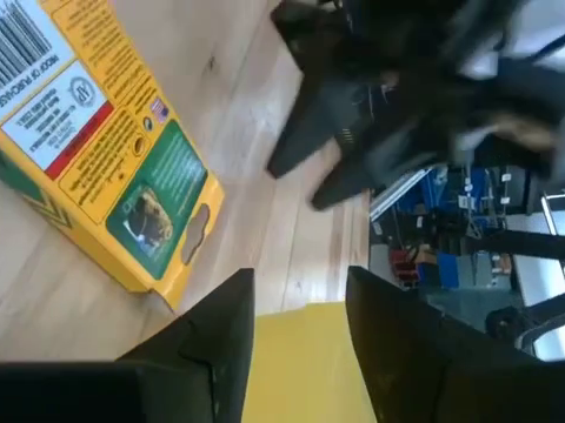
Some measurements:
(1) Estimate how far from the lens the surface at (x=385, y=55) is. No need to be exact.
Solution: I'd say 20 centimetres.
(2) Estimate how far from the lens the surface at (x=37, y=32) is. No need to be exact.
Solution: I'd say 11 centimetres.
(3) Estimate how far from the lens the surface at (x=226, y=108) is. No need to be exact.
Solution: I'd say 23 centimetres.
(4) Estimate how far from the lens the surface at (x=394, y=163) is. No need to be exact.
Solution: I'd say 19 centimetres.
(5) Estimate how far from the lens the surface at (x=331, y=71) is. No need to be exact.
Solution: I'd say 20 centimetres.
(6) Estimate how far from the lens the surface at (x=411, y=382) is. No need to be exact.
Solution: I'd say 7 centimetres.
